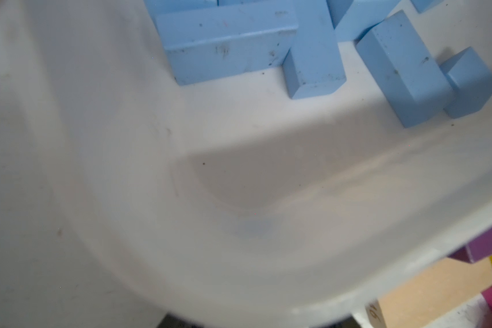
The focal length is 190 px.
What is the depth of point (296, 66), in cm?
10.0
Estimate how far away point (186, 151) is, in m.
0.101
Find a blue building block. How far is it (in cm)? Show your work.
Pixel: (412, 82)
Edge pixels: (376, 25), (433, 115)
Apparent span = sqrt((433 - 376)**2 + (115 - 25)**2) = 107 px
True span ~ 6.1 cm
Depth = focal length * true span / apparent span = 190 * 6.1 / 107 = 10.8 cm
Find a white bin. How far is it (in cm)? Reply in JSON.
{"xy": [261, 207], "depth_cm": 10.4}
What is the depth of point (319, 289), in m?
0.042
